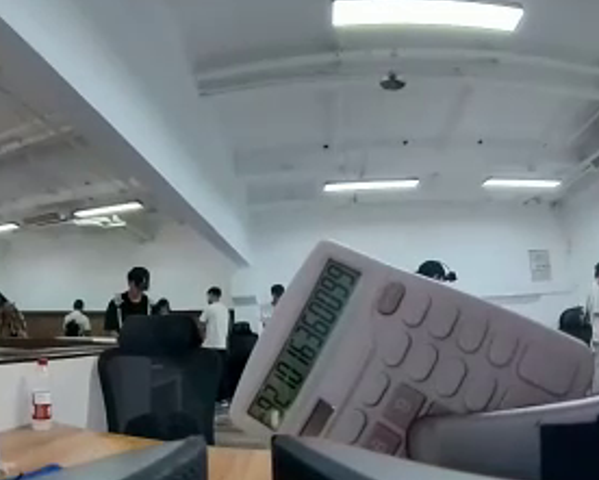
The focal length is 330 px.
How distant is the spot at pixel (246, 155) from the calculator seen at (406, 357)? 4.20 m
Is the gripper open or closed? The gripper looks open, with a gap between its two jaws at the bottom of the view.
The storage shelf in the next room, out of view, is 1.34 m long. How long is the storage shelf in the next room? The storage shelf in the next room is 1.34 m long.
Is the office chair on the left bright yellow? No, the office chair on the left is black.
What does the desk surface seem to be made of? Wood or a wood-look laminate
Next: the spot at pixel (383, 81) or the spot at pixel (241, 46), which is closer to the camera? the spot at pixel (383, 81)
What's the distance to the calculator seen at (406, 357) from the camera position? 0.15 m
